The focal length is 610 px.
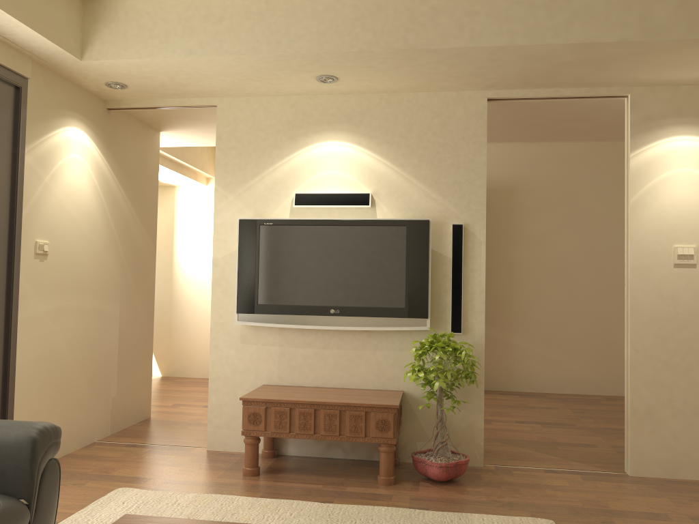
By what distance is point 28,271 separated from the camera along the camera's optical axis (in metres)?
3.80

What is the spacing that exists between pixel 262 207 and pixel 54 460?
2389 millimetres

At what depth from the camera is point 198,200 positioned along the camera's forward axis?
7.91 metres

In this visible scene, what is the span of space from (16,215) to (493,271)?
5271 mm

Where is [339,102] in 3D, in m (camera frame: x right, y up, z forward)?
(-0.07, 1.16, 4.38)

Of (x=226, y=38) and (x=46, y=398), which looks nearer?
(x=226, y=38)

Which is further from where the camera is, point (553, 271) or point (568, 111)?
point (553, 271)

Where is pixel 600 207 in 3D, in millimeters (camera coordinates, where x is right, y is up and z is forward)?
(2982, 653, 7195)

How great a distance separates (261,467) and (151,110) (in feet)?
9.18

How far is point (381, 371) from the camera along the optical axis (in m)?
4.25

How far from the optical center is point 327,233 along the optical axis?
423 cm

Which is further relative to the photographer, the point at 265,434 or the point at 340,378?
the point at 340,378

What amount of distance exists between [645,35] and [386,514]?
2.97 m

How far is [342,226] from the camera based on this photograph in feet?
13.8

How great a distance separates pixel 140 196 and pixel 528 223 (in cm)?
448

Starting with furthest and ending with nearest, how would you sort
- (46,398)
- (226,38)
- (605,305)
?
(605,305) > (46,398) > (226,38)

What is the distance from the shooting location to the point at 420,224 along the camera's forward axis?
13.6 feet

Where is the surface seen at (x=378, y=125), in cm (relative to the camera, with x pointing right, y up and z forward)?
(21, 98, 433)

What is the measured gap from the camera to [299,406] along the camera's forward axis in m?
3.79

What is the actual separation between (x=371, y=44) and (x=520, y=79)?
1092 mm

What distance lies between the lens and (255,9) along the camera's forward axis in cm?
367

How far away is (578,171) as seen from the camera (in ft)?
23.8

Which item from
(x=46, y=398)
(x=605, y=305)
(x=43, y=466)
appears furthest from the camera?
(x=605, y=305)
